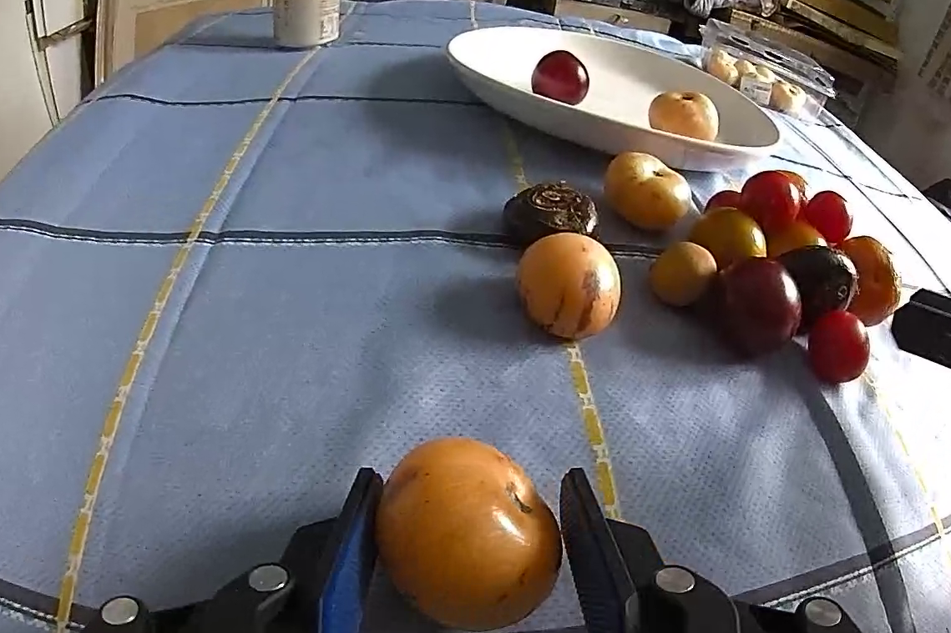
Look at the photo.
### What's farther from the viewpoint: the smaller orange fruit located at (877, 301) or the white oval dish?
The white oval dish is the farther one.

### Which is closest to the camera between the tan round fruit located at (565, 271) and the large yellow-orange fruit located at (468, 539)?
The large yellow-orange fruit, it seems.

### Quick check: width of the tan round fruit located at (565, 271)?
It's about 3.6 centimeters across.

### How far is the white oval dish located at (492, 60) from the large yellow-orange fruit located at (468, 539)?
approx 38.3 centimeters

